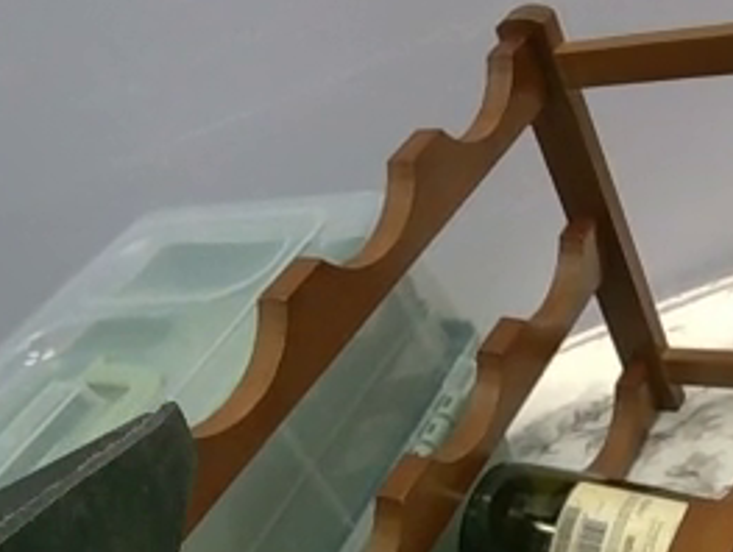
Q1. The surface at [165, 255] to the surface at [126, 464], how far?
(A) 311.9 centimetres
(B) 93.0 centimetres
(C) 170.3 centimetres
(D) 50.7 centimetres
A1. (D)

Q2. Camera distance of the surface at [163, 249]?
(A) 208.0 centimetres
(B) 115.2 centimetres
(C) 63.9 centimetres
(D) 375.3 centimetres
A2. (C)

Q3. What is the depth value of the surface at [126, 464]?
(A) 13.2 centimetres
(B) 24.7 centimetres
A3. (A)

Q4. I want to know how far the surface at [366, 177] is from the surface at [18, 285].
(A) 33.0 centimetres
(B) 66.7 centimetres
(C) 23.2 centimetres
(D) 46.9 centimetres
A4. (C)

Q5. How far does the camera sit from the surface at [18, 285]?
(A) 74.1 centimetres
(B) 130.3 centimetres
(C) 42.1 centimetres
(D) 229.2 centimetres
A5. (A)

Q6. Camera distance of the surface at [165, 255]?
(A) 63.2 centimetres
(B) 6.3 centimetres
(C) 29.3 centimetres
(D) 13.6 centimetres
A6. (A)

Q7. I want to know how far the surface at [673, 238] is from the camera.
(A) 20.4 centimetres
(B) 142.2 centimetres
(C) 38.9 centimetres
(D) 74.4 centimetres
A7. (D)

